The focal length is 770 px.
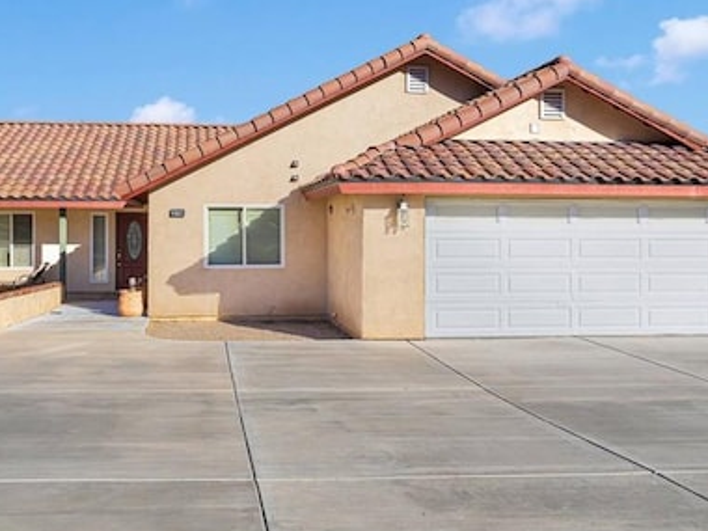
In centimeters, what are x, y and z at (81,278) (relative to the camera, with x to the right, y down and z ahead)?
(-737, 37, 2028)

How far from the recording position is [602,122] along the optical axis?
51.6 ft

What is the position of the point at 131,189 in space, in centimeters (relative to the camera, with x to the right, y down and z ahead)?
(-466, -160, 1575)

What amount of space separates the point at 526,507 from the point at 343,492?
1.29 metres

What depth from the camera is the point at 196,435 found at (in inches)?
288

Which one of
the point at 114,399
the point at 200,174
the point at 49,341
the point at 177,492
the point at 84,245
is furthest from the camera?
the point at 84,245

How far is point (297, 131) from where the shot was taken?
16416 mm

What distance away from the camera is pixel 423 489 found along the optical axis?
600cm

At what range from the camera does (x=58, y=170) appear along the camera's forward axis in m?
19.9

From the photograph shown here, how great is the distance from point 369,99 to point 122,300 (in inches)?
271

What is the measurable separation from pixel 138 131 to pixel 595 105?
14.1 metres

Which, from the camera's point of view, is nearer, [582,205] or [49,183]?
[582,205]

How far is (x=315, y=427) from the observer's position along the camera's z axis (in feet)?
25.4

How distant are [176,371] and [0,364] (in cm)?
262

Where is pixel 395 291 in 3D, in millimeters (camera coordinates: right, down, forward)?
(705, 445, 13612)

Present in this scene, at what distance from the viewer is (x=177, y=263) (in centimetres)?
1603

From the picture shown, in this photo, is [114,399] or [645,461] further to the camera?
[114,399]

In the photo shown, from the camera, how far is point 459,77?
56.9ft

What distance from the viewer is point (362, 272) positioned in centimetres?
1348

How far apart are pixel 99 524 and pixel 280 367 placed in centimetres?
602

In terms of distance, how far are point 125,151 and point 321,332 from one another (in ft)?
34.0

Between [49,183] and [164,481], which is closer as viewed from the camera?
[164,481]

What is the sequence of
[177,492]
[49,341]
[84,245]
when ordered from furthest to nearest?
[84,245] > [49,341] > [177,492]
